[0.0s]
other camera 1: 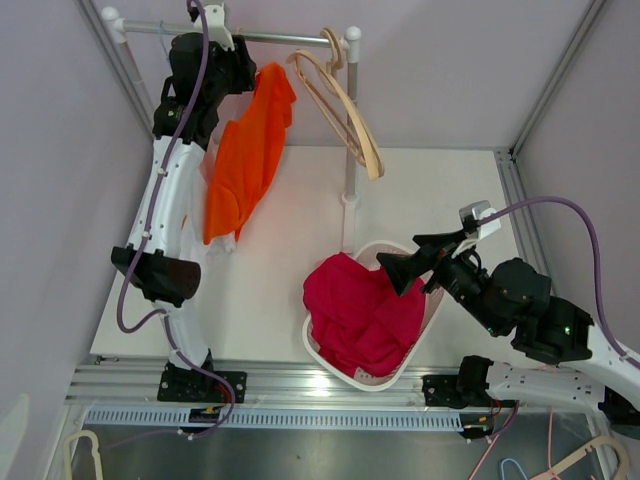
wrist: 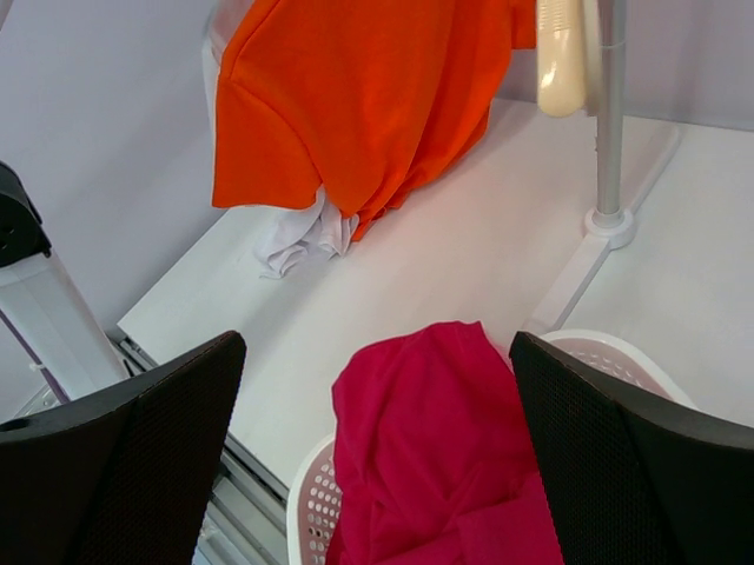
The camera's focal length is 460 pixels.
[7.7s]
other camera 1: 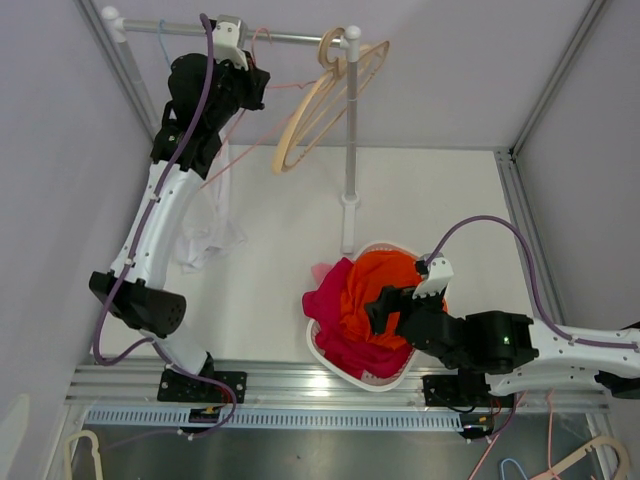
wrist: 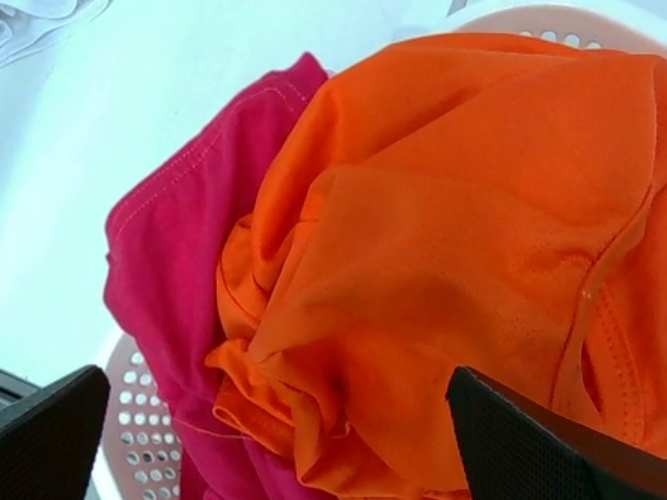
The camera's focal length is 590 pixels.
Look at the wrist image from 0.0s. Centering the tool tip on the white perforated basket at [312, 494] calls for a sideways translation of 6.4 centimetres left.
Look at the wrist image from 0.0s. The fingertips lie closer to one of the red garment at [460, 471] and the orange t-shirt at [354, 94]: the red garment.
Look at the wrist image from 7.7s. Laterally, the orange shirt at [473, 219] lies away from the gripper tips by 5.8 centimetres right.
